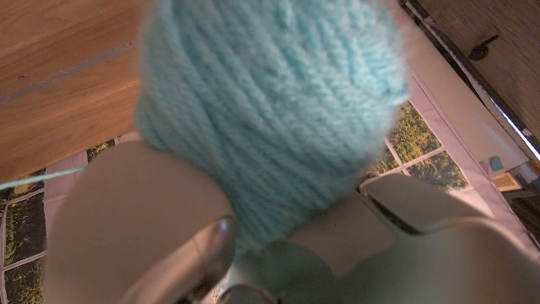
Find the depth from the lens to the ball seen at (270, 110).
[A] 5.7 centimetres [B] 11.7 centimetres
[A] 5.7 centimetres
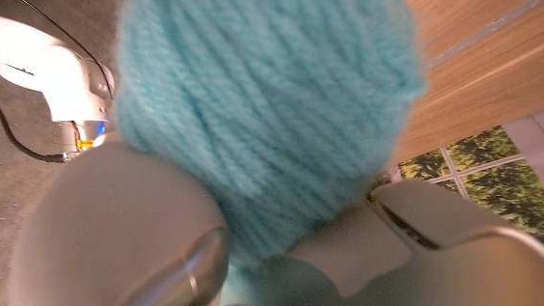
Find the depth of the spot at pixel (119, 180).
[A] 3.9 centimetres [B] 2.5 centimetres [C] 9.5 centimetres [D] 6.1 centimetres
[D] 6.1 centimetres
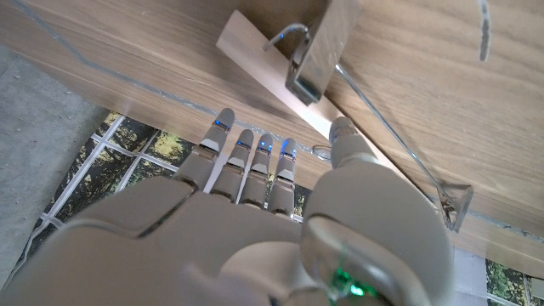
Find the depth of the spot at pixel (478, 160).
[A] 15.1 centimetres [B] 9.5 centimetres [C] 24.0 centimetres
[A] 15.1 centimetres
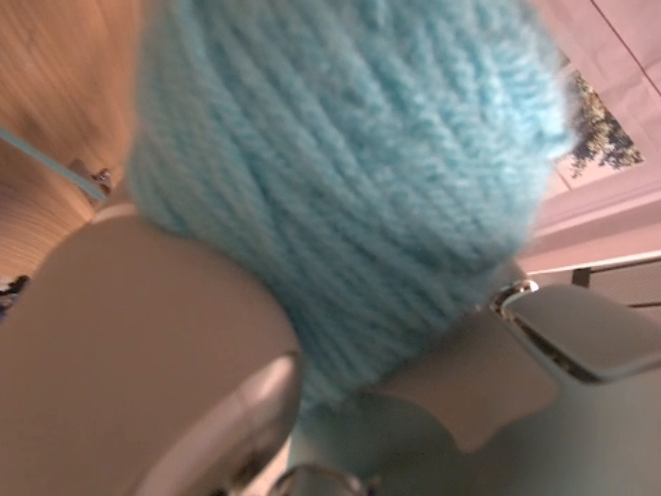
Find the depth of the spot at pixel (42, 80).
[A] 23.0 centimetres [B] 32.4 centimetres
[B] 32.4 centimetres
